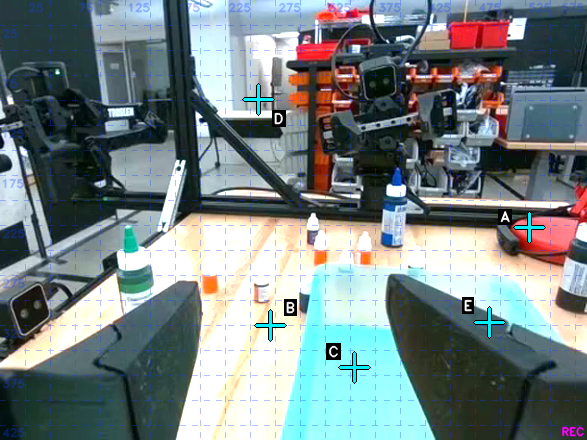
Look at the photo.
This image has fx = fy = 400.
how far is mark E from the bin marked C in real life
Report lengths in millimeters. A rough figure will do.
~304 mm
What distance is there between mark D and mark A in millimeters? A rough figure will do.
~4276 mm
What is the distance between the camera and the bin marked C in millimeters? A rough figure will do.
~361 mm
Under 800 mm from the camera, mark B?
yes
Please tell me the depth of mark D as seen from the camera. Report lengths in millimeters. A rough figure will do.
~4588 mm
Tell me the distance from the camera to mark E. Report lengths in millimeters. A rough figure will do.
~79 mm
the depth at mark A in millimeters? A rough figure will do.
~623 mm
